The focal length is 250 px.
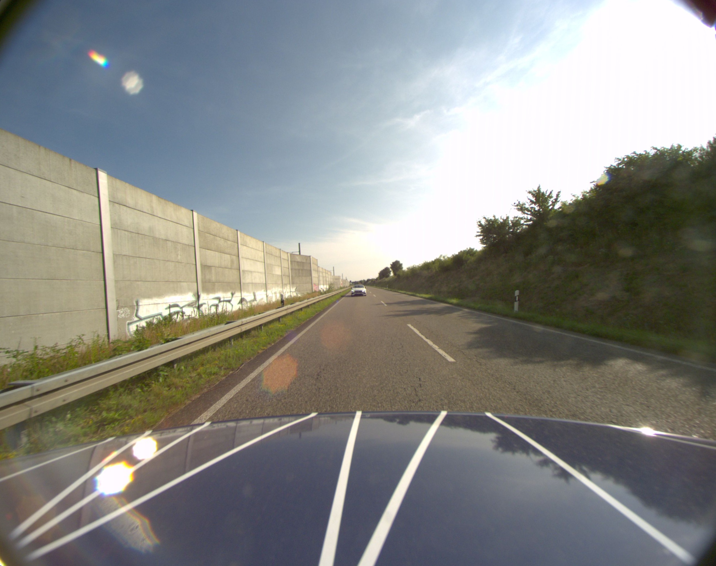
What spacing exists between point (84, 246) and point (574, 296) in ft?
63.1

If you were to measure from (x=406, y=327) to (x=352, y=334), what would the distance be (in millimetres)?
2230

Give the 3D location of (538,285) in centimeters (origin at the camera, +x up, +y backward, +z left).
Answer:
(-1, -1420, -1011)

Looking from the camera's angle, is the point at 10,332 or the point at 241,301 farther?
the point at 241,301

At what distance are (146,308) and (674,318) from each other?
18.5m

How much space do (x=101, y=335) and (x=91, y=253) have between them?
2869 mm

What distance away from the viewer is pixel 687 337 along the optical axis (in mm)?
6574

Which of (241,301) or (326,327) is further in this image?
(241,301)

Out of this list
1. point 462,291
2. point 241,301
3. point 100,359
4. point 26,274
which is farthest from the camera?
point 462,291

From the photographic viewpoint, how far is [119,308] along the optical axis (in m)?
9.60

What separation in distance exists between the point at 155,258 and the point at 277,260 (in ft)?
53.4

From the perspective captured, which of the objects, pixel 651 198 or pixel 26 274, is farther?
pixel 651 198

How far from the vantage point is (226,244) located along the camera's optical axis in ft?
57.1

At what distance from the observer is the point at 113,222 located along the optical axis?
31.5 ft

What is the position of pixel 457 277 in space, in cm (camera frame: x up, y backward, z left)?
(97, -2923, -1137)

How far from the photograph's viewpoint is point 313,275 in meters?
36.8

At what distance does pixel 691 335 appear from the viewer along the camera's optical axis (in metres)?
6.59

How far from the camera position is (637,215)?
1163 cm

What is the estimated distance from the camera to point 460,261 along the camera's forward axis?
31.3m

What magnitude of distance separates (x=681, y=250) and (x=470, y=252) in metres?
24.1

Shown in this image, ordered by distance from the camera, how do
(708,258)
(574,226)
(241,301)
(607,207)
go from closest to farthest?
1. (708,258)
2. (607,207)
3. (574,226)
4. (241,301)

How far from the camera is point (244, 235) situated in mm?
20181

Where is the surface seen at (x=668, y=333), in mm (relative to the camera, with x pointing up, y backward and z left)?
(-1324, -7005, -8617)
